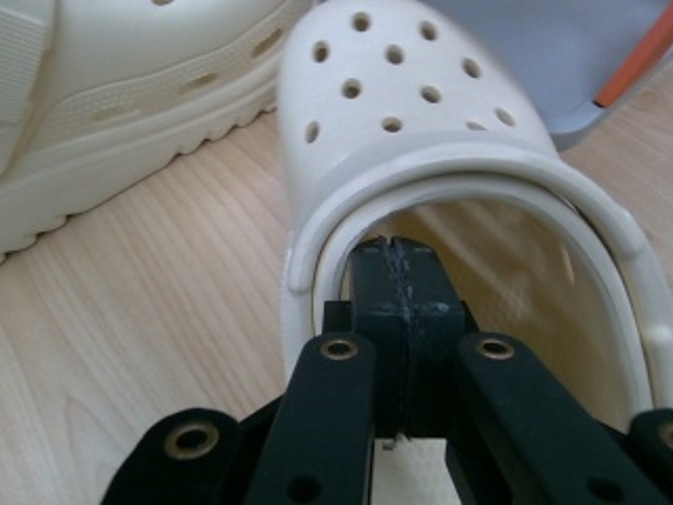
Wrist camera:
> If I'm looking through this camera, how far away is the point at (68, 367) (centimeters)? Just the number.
19.1
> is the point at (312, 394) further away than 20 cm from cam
No
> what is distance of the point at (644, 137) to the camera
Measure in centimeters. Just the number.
20.4
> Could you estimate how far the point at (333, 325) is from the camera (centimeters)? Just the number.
9.3
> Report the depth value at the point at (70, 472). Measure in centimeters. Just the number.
17.5
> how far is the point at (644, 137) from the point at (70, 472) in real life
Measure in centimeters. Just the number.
27.9
